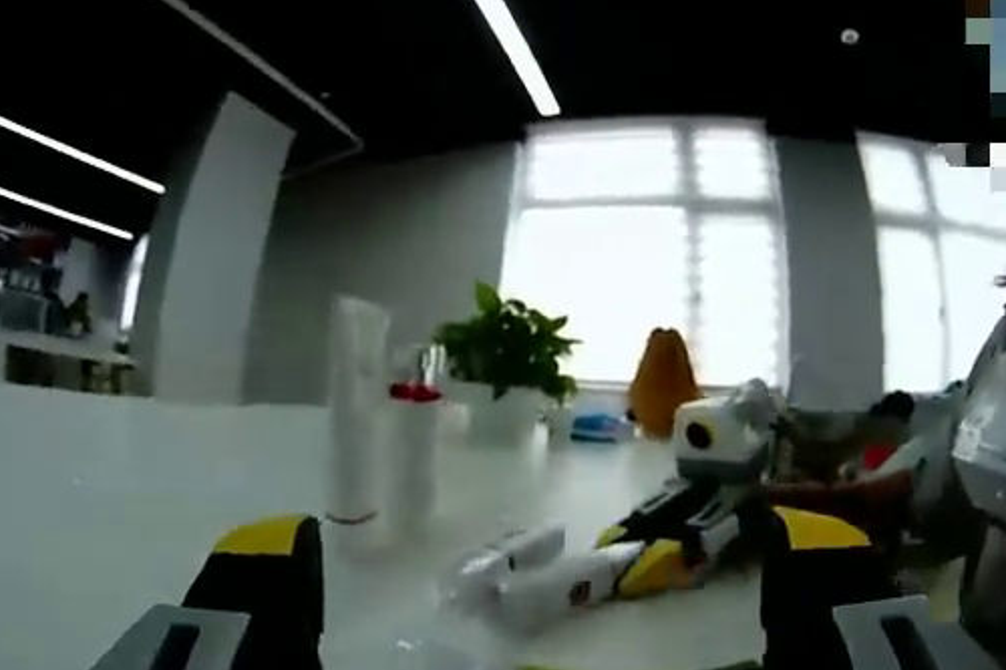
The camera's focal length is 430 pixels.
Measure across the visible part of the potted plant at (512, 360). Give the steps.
Real span ≈ 38.9 cm
Edge pixels: (480, 281), (536, 419)
Span in pixels = √((536 - 480)² + (419 - 281)²) = 149 px
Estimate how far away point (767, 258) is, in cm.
224.1
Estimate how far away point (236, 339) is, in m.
2.393
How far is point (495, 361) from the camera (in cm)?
97.5
